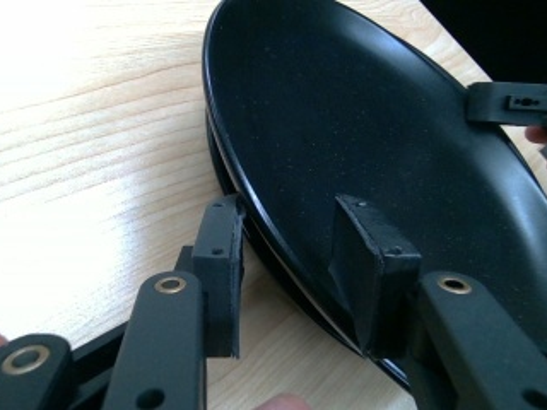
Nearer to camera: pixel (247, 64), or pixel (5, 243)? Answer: pixel (5, 243)
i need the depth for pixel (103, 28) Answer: 18.6 centimeters
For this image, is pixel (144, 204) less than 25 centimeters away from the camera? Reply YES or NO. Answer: YES
